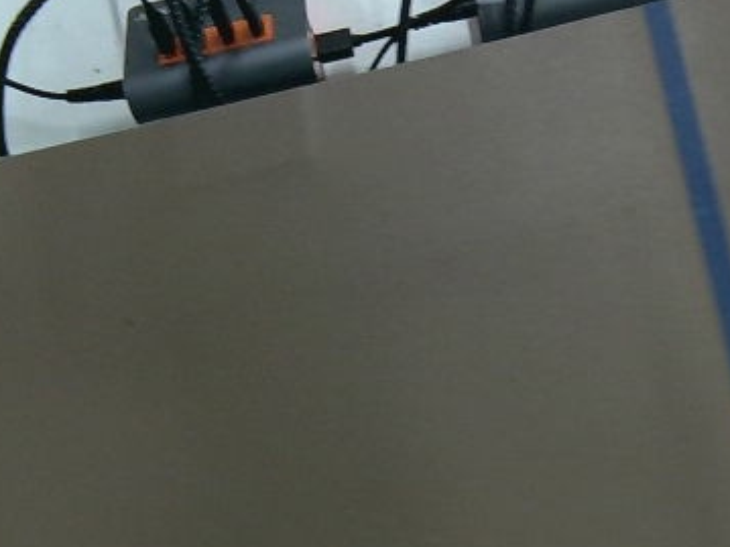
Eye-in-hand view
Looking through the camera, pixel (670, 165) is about 0.34 m away.
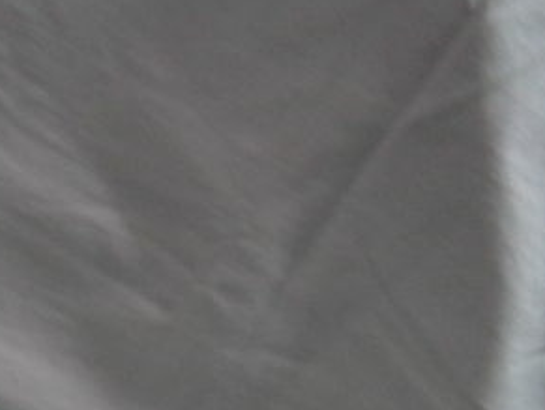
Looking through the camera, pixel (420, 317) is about 0.24 m away.
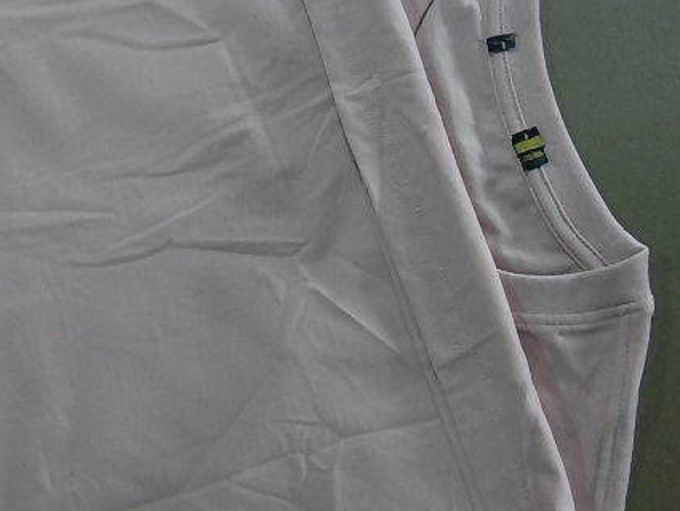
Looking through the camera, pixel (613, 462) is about 0.29 m away.
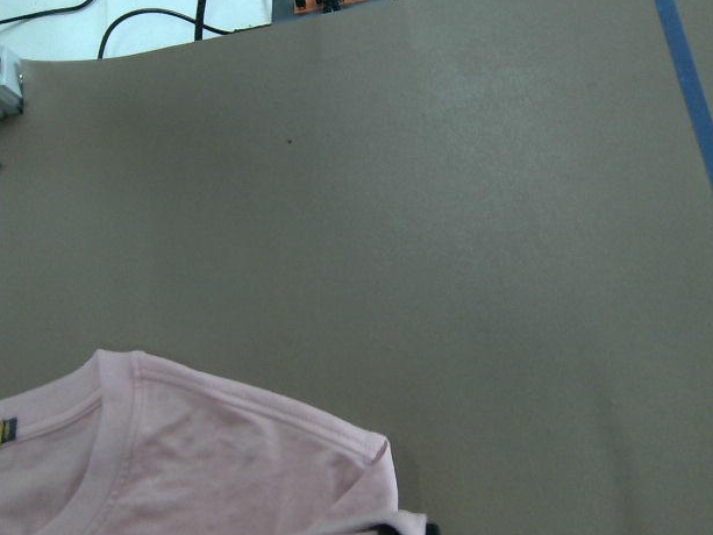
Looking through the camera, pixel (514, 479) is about 0.24 m away.
